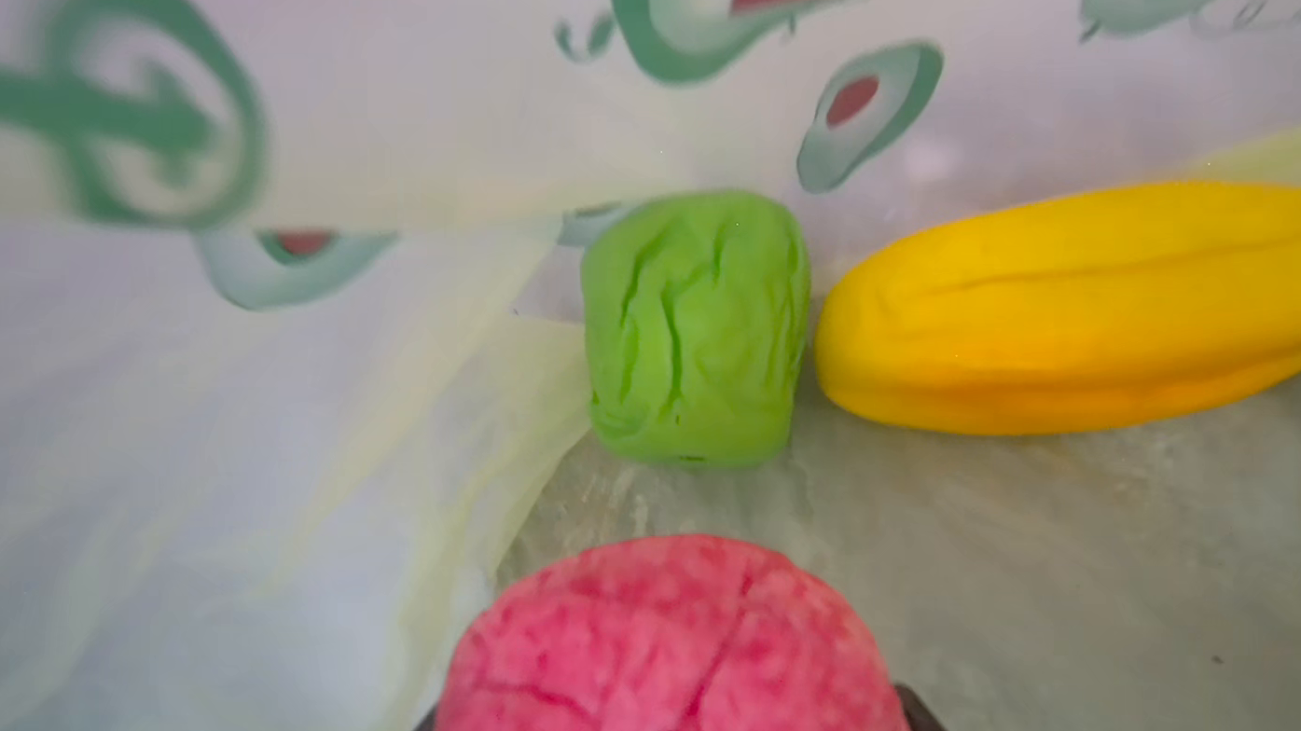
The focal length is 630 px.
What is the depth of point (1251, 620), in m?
0.15
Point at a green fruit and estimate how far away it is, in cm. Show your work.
Position in the image: (692, 329)
Edge pixels: (585, 351), (808, 314)
Size in pixels = sqrt((808 - 585)^2 + (351 - 314)^2) = 226 px
True size: about 6.5 cm
Depth = focal length * true size / size in pixels = 630 * 6.5 / 226 = 18.1 cm
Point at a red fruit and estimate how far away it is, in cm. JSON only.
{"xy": [671, 671], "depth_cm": 6.8}
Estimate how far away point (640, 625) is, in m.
0.07
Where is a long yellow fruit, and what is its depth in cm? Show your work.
Position in the image: (1107, 306)
Edge pixels: (1090, 194), (1129, 425)
Size in pixels = sqrt((1129 - 1090)^2 + (425 - 194)^2) = 234 px
True size: about 5.5 cm
Depth = focal length * true size / size in pixels = 630 * 5.5 / 234 = 14.8 cm
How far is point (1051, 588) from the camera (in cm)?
16.7
